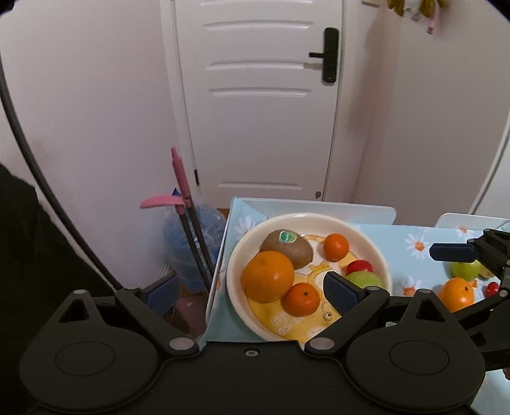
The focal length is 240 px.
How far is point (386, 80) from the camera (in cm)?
79.9
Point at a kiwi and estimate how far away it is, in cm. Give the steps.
Position in the image: (288, 248)
Opposite edges: (267, 235), (312, 259)
Span in pixels = √((312 − 267)² + (259 − 235)²) = 51 px
True span ≈ 6.5 cm
Distance from the camera = focal length × true span ÷ span in pixels = 240 × 6.5 ÷ 51 = 30.6 cm
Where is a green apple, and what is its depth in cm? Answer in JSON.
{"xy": [365, 278], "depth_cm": 23.6}
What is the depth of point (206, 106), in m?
1.091
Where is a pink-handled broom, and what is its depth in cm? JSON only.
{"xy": [182, 179], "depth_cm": 46.0}
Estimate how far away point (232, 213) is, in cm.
32.7
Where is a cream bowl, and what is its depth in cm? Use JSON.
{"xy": [381, 260], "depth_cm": 27.6}
